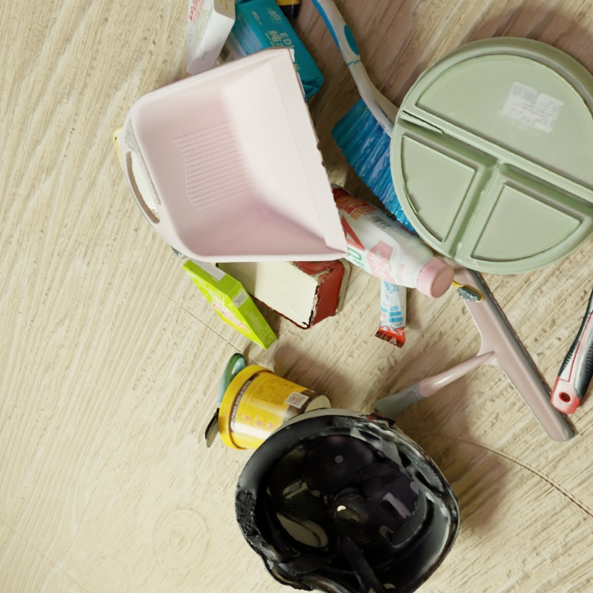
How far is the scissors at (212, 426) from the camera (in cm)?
104.4
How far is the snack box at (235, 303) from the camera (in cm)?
100.3
